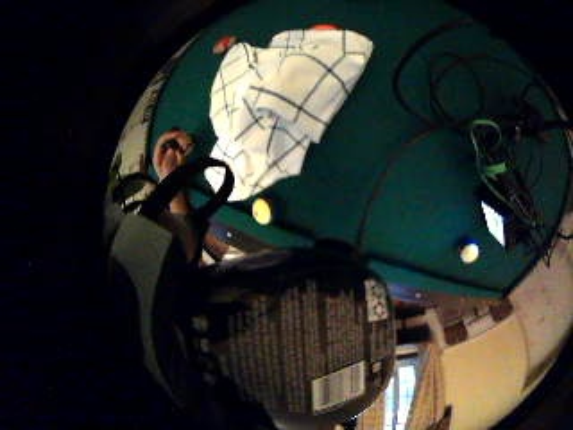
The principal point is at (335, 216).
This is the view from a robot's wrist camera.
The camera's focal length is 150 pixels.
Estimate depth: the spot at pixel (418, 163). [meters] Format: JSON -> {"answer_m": 0.200}
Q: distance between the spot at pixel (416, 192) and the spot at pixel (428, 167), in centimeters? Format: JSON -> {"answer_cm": 4.8}
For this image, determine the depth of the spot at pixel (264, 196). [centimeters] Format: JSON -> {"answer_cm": 26.9}
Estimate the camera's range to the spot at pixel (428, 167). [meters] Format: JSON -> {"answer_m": 0.197}
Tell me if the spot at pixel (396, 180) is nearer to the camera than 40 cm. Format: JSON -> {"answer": true}
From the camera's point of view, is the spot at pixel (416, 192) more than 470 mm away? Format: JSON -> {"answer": false}
